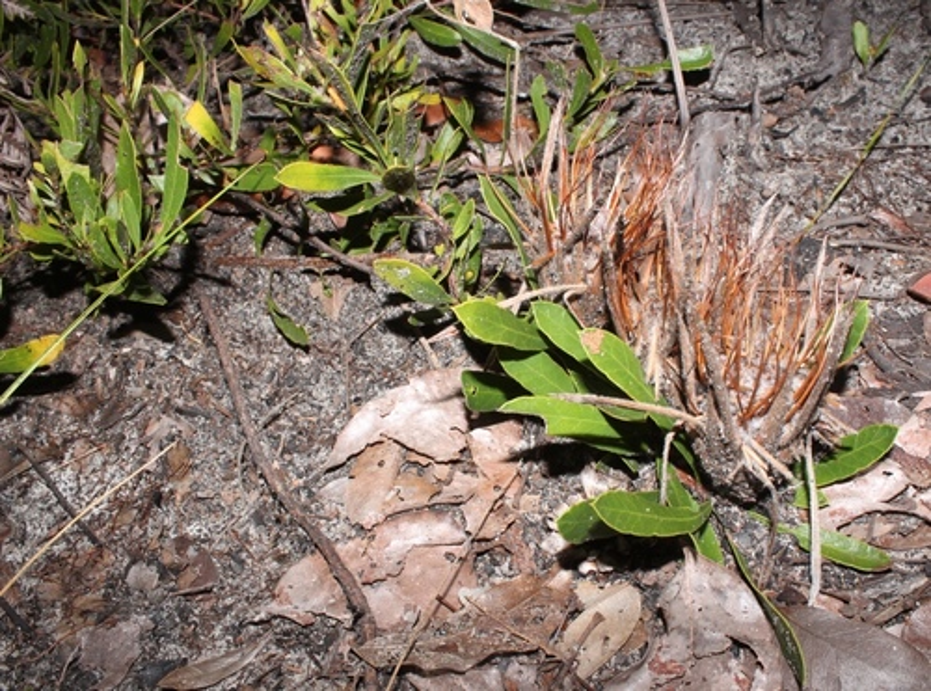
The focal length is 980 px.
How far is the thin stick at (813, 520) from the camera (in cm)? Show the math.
Edges: (811, 435), (815, 605)
Physical size ~ 8.4 cm
Size in the image = sqrt((815 - 811)**2 + (605 - 435)**2) = 170 px
Distance from the camera = focal length * physical size / size in the image = 980 * 8.4 / 170 = 48.4 cm
